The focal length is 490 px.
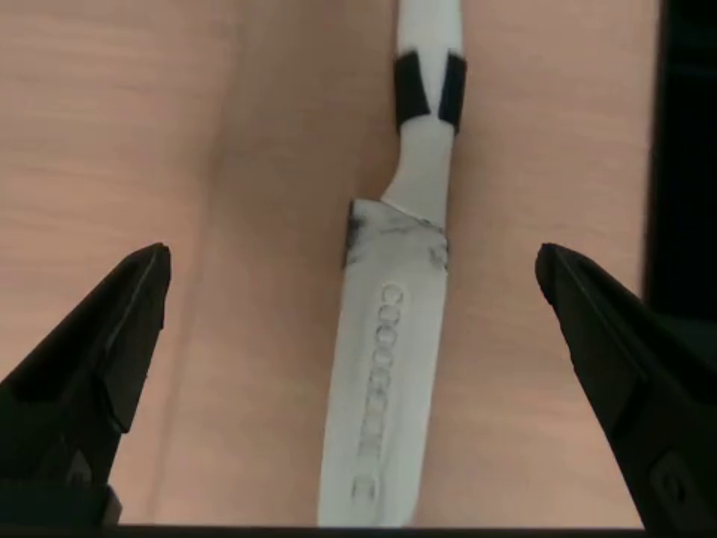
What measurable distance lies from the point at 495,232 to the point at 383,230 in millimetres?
56

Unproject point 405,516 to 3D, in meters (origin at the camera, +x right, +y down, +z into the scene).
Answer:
(0.019, 0.102, 0.200)

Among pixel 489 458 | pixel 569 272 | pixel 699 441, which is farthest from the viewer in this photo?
pixel 489 458

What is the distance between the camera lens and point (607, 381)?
0.097 metres

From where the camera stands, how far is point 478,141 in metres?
0.240

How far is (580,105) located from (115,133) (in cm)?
23.2

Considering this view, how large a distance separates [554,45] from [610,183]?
0.077 meters

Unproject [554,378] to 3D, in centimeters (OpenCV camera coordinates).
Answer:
(8.7, 4.9, 22.1)

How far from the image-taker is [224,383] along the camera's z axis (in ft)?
0.702

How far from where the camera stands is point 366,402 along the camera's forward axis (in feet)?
0.663

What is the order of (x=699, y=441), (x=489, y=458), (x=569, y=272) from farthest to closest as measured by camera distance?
(x=489, y=458), (x=569, y=272), (x=699, y=441)

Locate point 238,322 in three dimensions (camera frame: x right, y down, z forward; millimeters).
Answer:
(-55, 25, 219)

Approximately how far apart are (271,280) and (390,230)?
0.196ft

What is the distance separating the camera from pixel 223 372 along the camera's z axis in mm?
215

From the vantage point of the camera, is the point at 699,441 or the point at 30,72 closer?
the point at 699,441

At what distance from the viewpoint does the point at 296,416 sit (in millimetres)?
213

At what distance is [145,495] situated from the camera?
204 mm

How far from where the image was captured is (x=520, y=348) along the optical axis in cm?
22.3

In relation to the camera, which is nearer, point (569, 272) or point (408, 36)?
point (569, 272)

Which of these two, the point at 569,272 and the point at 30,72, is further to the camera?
the point at 30,72

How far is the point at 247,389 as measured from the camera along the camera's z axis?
0.214m

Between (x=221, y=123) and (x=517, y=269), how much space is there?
0.524 ft

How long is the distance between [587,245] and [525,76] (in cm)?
9.0
